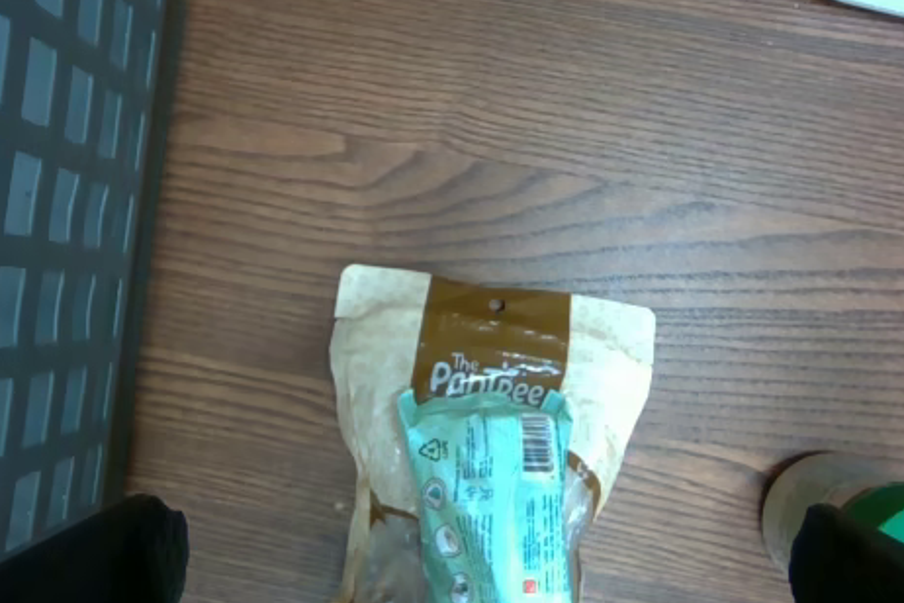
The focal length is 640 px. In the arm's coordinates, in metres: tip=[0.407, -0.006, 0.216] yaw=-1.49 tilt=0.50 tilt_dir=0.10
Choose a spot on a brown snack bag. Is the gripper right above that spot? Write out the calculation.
Brown snack bag: pixel (443, 337)
Where the gripper would land: (482, 403)
Gap right in the picture: about -0.019 m
Gap up in the picture: about 0.029 m
Picture right, in the arm's axes = (cos(yaw), sin(yaw)) = (cos(-1.49), sin(-1.49)) = (0.081, -0.997)
Picture up, in the arm's axes = (-sin(yaw), cos(yaw)) = (0.997, 0.081)
Move = gap right * picture right + gap up * picture up = -0.019 * (0.081, -0.997) + 0.029 * (0.997, 0.081) = (0.027, 0.021) m
Target = tip + move = (0.407, -0.006) + (0.027, 0.021) = (0.434, 0.015) m
Length of the move = sqrt(0.027^2 + 0.021^2) = 0.034 m
Lined up (within 0.02 m)? 0.034 >= 0.02, so no
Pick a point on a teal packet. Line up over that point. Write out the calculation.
Teal packet: pixel (486, 441)
Where the gripper would land: (482, 403)
Gap right in the picture: about 0.002 m
Gap up in the picture: about -0.014 m
Picture right, in the arm's axes = (cos(yaw), sin(yaw)) = (cos(-1.49), sin(-1.49)) = (0.081, -0.997)
Picture up, in the arm's axes = (-sin(yaw), cos(yaw)) = (0.997, 0.081)
Move = gap right * picture right + gap up * picture up = 0.002 * (0.081, -0.997) + (-0.014) * (0.997, 0.081) = (-0.014, -0.003) m
Target = tip + move = (0.407, -0.006) + (-0.014, -0.003) = (0.393, -0.009) m
Length of the move = sqrt((-0.014)^2 + (-0.003)^2) = 0.014 m
Already lined up (within 0.02 m)? 0.014 < 0.02, so yes
